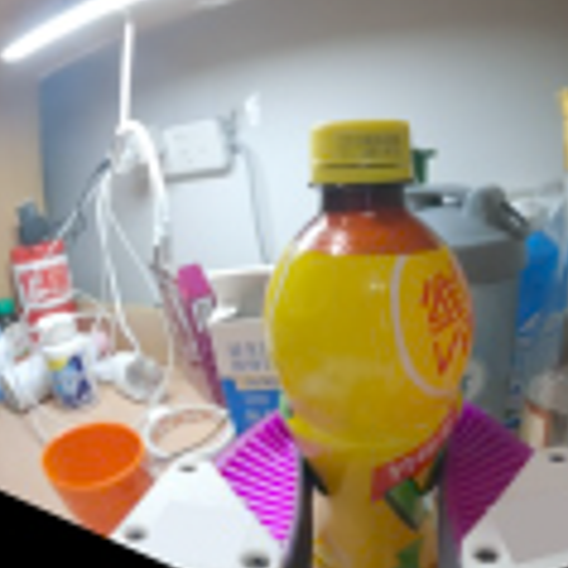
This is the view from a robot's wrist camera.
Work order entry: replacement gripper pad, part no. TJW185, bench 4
Prompt: Depth order question: does point [488, 276] come after point [219, 103] going away from the camera?
Response: No.

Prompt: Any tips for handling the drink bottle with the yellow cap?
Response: Grip gently and keep it upright

Prompt: camera to the small round orange cup located at [98, 464] distance pls
In mm, please. No need to be exact.
Response: Around 262mm.

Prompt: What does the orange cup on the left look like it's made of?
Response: Probably plastic

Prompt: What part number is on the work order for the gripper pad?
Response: TJW185

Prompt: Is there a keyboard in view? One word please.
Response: No

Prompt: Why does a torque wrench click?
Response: It clicks to signal that the set torque has been reached.

